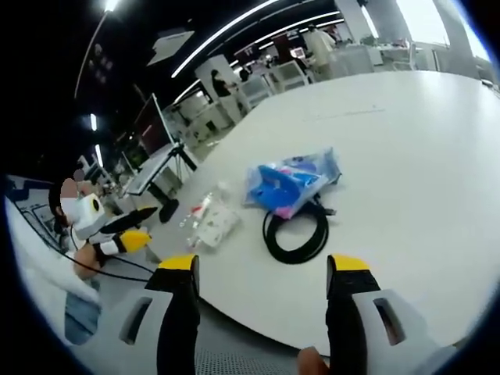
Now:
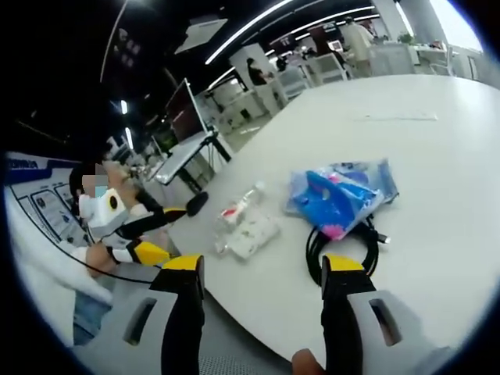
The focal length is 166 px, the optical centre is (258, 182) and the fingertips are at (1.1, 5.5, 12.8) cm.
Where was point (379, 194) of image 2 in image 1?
[323, 176]
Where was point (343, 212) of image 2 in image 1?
[291, 195]
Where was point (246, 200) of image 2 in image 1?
[210, 197]
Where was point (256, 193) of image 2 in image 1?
[219, 191]
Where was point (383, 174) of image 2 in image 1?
[328, 161]
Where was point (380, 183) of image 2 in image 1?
[326, 168]
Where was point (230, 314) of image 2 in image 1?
[204, 299]
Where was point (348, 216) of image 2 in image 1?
[295, 198]
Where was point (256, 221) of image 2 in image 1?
[219, 211]
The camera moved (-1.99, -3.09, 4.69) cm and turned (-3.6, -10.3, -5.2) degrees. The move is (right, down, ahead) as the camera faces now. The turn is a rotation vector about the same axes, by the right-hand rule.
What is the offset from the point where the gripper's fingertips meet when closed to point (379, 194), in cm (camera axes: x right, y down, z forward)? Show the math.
In image 1: (323, 176)
Lens distortion: too large to triangulate
Estimated depth ≈ 19.3 cm
Right of the camera ≈ 17.4 cm
Down from the camera ≈ 1.6 cm
Offset = (right, down, depth) - fingertips = (17.4, 1.6, 19.3) - (1.1, 5.5, 12.8) = (16.3, -3.9, 6.5) cm
Between the fingers? no
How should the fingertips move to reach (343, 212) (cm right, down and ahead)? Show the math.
In image 1: (291, 195)
Lens distortion: too large to triangulate
Estimated depth ≈ 21.3 cm
Right of the camera ≈ 12.1 cm
Down from the camera ≈ 4.2 cm
Offset = (right, down, depth) - fingertips = (12.1, 4.2, 21.3) - (1.1, 5.5, 12.8) = (11.0, -1.3, 8.5) cm
Between the fingers? no
